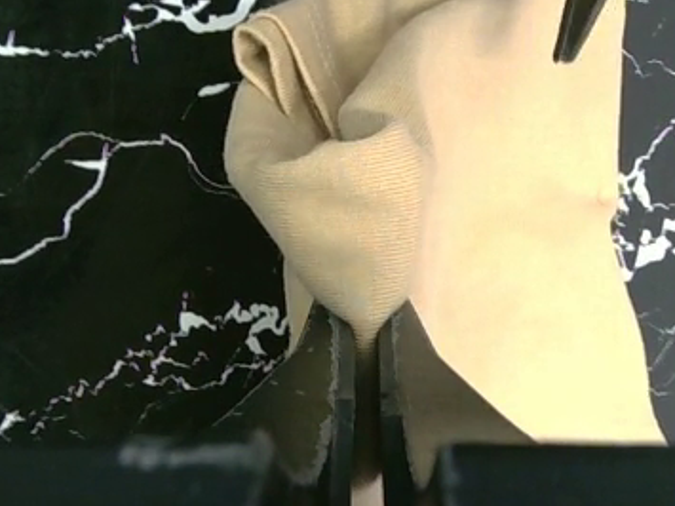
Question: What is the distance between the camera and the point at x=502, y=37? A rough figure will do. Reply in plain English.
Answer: Somewhere near 0.23m.

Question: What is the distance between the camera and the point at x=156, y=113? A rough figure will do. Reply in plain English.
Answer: Somewhere near 0.21m.

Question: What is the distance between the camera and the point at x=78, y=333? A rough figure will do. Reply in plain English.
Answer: Somewhere near 0.20m.

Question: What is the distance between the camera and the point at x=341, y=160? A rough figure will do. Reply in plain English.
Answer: Somewhere near 0.13m.

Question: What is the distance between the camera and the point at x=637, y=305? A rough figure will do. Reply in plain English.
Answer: Somewhere near 0.35m.

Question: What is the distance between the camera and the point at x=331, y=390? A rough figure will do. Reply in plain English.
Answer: Somewhere near 0.10m.

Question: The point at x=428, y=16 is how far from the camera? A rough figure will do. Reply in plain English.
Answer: 0.20m or so.

